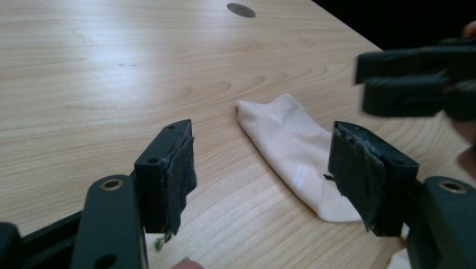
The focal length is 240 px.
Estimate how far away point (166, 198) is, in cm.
7.2
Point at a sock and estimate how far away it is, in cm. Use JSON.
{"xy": [291, 140], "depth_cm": 21.7}
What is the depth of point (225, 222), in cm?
15.1
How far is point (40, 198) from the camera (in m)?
0.129
